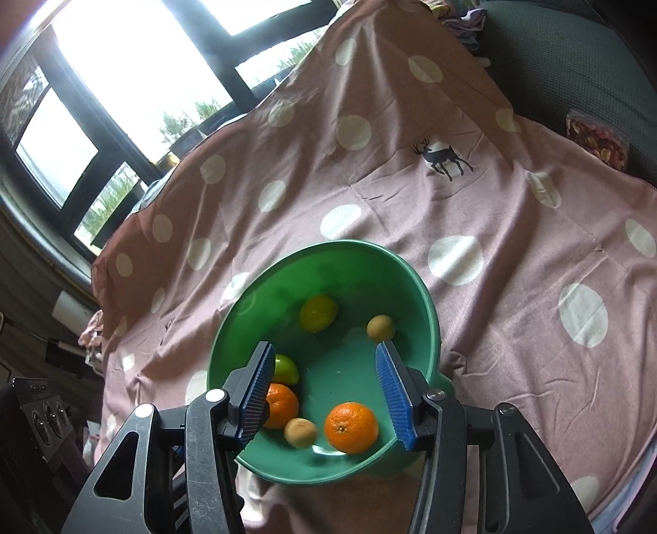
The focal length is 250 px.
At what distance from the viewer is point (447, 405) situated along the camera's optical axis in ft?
0.230

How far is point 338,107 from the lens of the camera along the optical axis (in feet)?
1.285

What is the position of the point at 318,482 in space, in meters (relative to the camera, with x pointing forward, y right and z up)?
(0.112, -0.006, -0.115)

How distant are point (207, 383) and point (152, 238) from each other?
504 mm

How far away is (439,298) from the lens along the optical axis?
0.229 metres

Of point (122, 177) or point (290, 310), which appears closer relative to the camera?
point (290, 310)

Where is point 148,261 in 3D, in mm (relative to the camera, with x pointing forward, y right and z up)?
(539, -467, 52)

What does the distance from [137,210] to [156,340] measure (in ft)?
1.114

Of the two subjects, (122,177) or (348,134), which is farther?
(122,177)

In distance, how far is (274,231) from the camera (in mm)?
428

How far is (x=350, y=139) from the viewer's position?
1.319ft

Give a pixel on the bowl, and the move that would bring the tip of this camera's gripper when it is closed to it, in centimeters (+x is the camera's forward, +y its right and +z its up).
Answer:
(288,263), offset (11.9, -4.0, 5.5)

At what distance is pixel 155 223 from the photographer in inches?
20.12

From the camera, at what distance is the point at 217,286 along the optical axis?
1.385 ft

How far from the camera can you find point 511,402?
0.467 feet

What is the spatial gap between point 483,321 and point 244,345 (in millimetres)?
236

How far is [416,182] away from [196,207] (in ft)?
1.493

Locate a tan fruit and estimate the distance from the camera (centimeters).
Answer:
[301,432], 18.6 centimeters

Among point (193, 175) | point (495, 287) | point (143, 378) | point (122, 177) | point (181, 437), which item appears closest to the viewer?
point (181, 437)
